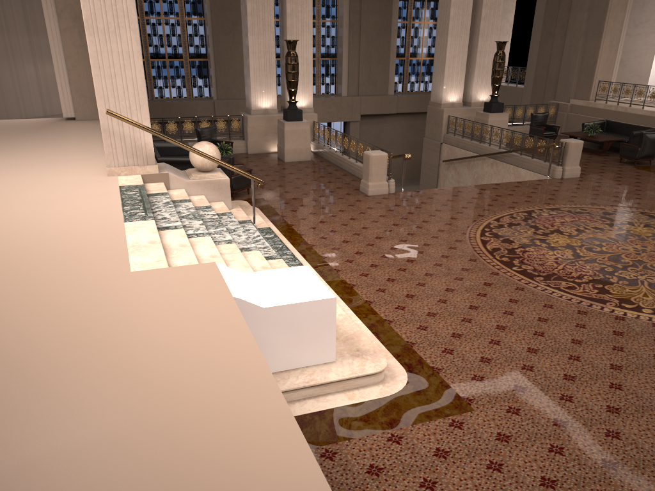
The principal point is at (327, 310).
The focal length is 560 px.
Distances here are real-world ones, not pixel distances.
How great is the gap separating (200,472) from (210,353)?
1153mm

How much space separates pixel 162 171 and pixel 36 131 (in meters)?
5.32

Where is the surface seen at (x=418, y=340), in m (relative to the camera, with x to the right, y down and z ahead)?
(0.97, 0.32, 5.98)

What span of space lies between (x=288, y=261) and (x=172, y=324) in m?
3.56

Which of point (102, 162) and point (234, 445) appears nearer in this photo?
point (234, 445)

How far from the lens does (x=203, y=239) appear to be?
6.72 metres

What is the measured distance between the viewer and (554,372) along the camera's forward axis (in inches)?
214

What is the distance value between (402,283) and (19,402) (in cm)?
500

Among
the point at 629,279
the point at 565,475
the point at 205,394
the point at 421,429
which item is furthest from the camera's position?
the point at 629,279

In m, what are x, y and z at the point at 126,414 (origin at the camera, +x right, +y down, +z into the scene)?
(-1.14, 0.59, 3.19)

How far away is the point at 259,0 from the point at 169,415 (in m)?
13.6

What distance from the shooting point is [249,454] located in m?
2.90

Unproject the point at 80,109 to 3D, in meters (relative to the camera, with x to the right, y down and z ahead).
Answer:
(-5.96, -4.87, 13.63)

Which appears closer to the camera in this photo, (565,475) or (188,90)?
(565,475)

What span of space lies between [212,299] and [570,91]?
57.9 feet

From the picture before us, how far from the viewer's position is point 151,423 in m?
3.12

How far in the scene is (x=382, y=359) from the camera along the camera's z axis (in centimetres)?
534

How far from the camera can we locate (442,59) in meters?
16.5

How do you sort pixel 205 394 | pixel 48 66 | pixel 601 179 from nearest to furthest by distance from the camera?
1. pixel 205 394
2. pixel 601 179
3. pixel 48 66

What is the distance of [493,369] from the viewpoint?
5.47m

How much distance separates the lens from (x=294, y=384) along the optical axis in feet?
16.2

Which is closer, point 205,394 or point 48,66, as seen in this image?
point 205,394

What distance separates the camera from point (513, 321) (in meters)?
6.39
